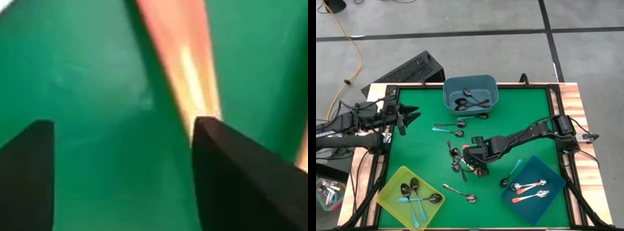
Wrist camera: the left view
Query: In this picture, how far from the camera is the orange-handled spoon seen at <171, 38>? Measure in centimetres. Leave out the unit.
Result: 12.2
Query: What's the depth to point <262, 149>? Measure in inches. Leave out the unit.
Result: 3.8
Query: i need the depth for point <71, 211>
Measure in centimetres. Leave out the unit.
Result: 12.6
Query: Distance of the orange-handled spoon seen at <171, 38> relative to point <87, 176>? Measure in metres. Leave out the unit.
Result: 0.038
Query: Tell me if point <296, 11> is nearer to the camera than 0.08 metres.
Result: no
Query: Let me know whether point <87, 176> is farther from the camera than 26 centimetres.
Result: no
